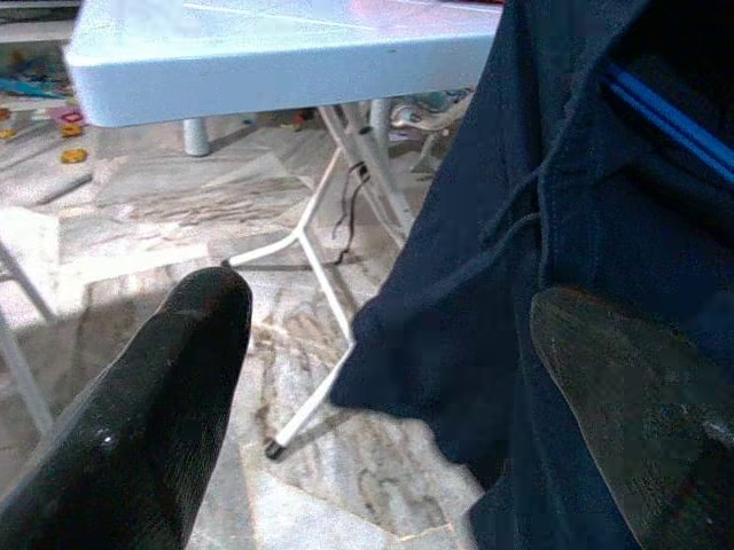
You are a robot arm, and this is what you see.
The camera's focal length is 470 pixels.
Report the depth value at point (40, 285). I need it in cm. Answer in JSON.
Answer:
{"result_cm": 112.0}
Report the depth value at point (326, 323). I need it in cm. Answer in JSON.
Answer:
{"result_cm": 108.2}
Report the depth value at point (315, 425). I need it in cm. Answer in JSON.
Answer:
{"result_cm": 89.0}
Report the depth value at point (120, 389). I need it in cm. Answer in JSON.
Answer:
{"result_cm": 5.9}
Report the depth value at point (645, 532). I need it in cm. Answer in JSON.
Answer:
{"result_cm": 6.8}
Report the depth value at point (110, 268). I need it in cm. Answer in JSON.
Answer:
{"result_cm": 118.0}
